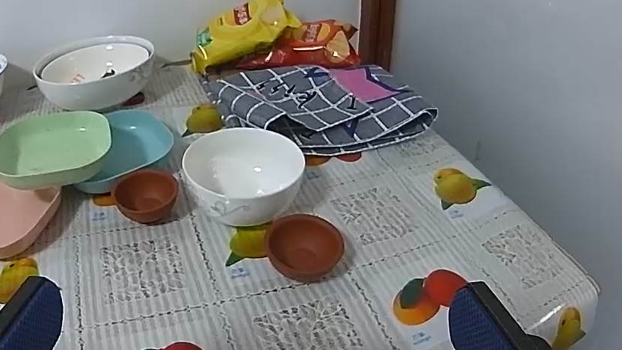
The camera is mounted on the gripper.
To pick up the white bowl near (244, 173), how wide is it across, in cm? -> 11.8 cm wide.
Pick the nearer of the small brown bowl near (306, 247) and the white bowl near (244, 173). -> The closer one is the small brown bowl.
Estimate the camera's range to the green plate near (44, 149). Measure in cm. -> Roughly 52.8 cm from the viewpoint.
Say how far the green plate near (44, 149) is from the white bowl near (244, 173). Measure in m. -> That's roughly 0.250 m.
